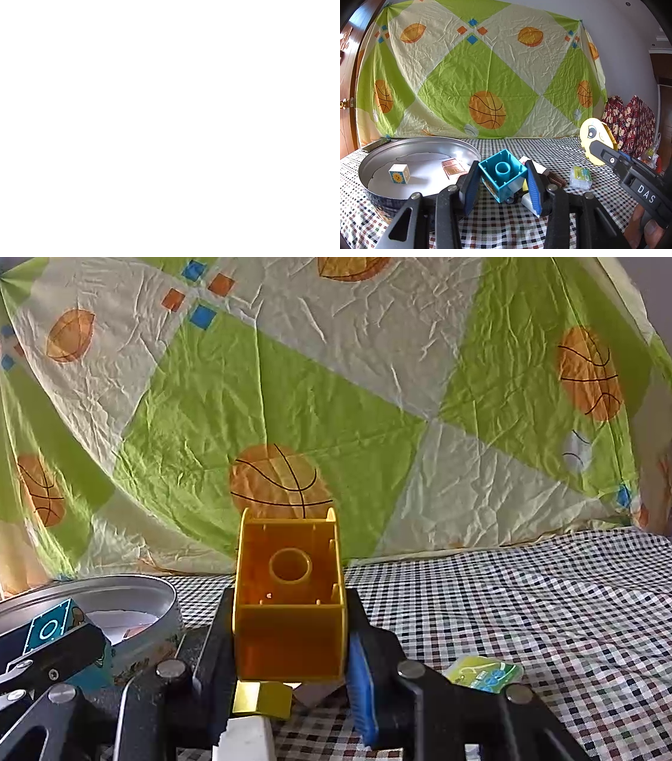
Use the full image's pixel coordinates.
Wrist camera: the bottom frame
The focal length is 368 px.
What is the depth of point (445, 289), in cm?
45.7
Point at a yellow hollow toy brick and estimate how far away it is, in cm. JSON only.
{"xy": [289, 619], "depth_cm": 9.6}
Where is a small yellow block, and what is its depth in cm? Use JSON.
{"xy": [261, 698], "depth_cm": 20.9}
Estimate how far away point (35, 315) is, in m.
0.60
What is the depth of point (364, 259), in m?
0.47
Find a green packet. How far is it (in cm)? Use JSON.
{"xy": [483, 675], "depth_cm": 19.3}
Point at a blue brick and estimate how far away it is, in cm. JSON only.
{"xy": [46, 627], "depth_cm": 15.4}
